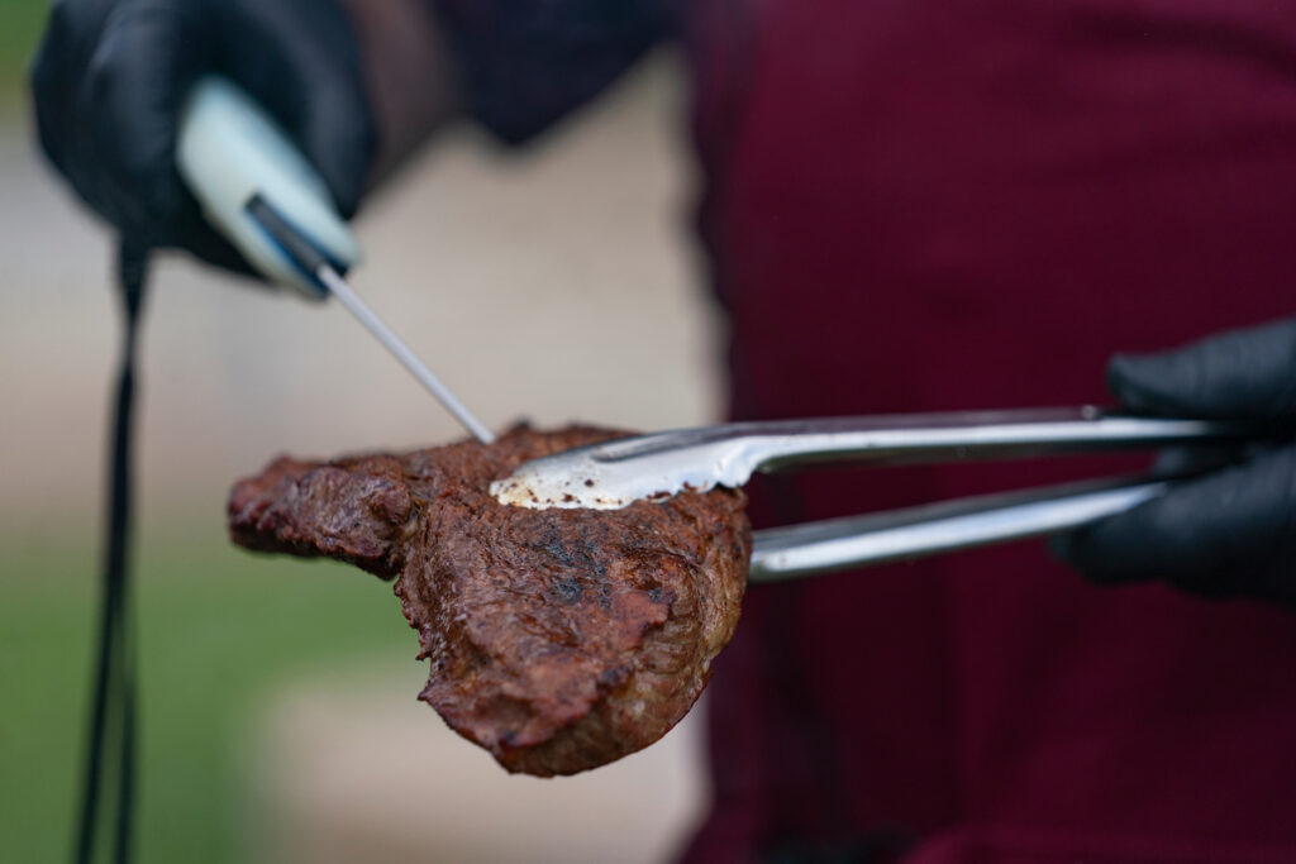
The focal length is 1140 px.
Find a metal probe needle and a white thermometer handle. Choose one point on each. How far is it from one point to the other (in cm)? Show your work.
Metal probe needle: pixel (401, 353), depth ≈ 35.3 cm
White thermometer handle: pixel (249, 171), depth ≈ 35.2 cm
Gap across the image ≈ 7.3 cm
Depth gap = 35.3 - 35.2 = 0.1 cm
Distance = sqrt(gap across the image^2 + depth gap^2) = sqrt(7.3^2 + 0.1^2) = 7.3 cm
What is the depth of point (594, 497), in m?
0.307
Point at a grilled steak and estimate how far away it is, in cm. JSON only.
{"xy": [525, 590], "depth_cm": 28.0}
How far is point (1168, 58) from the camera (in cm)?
42.8
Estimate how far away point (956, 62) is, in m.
0.475
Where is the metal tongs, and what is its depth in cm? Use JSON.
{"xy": [867, 445], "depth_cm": 32.2}
